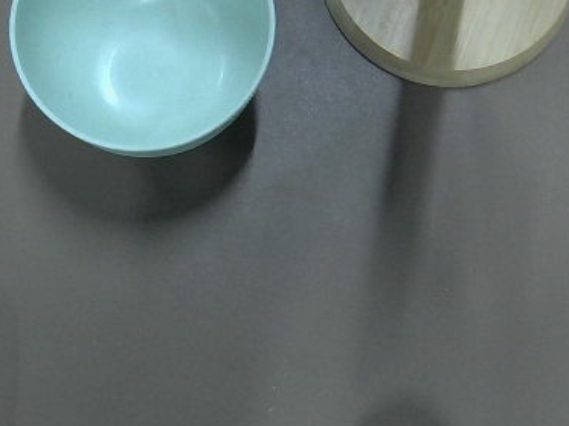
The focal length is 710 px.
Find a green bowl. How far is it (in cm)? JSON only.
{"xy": [139, 41], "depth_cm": 40.6}
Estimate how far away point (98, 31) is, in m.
0.400
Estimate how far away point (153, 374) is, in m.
0.386
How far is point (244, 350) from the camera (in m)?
0.388
